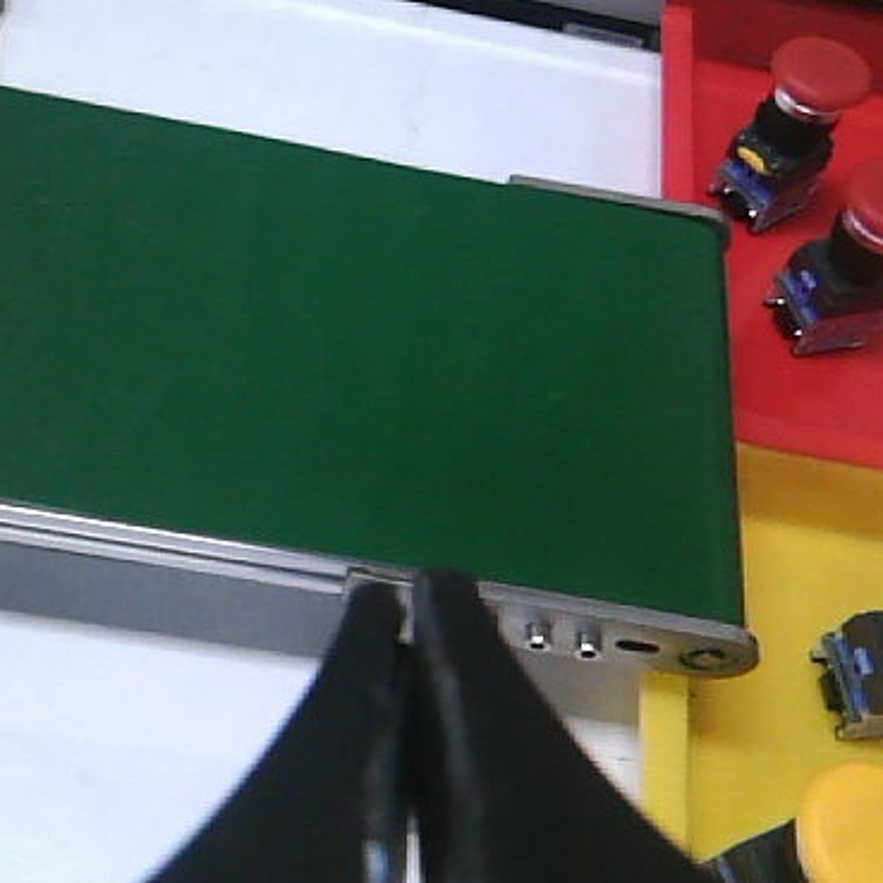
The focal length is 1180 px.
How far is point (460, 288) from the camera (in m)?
0.372
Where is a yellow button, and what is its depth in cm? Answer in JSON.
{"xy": [874, 848], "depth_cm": 27.6}
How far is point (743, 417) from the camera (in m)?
0.404
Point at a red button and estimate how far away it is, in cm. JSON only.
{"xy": [821, 70], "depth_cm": 44.4}
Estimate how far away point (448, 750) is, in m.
0.083
